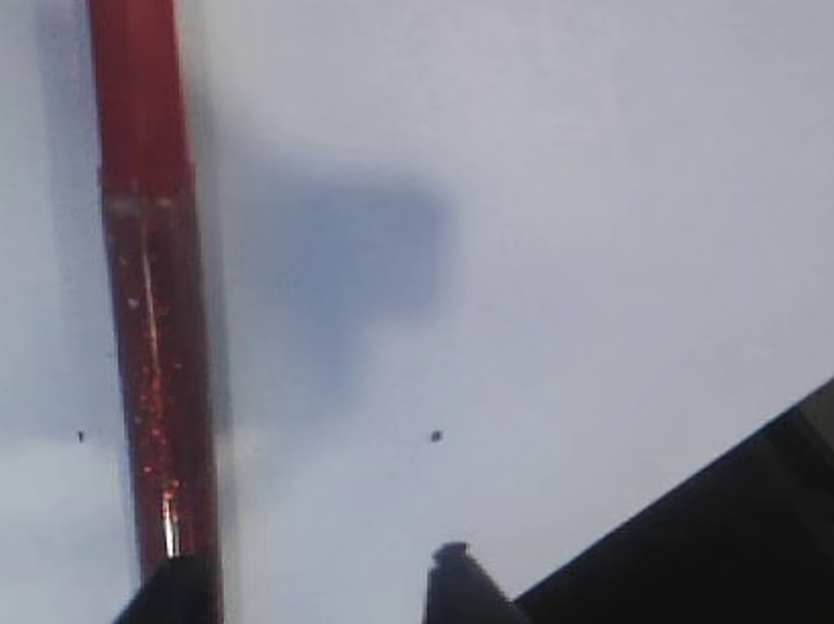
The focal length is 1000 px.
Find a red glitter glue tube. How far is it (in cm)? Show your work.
Pixel: (155, 285)
Opposite edges: (111, 272), (200, 264)
Span in pixels = sqrt((200 - 111)**2 + (272 - 264)**2) = 89 px
Actual span ~ 1.3 cm
Distance = focal length * actual span / span in pixels = 1000 * 1.3 / 89 = 14.6 cm
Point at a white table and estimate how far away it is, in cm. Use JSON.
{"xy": [627, 153], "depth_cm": 15.6}
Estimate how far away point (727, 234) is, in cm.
16.3
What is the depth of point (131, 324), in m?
0.15
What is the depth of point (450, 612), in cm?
10.2
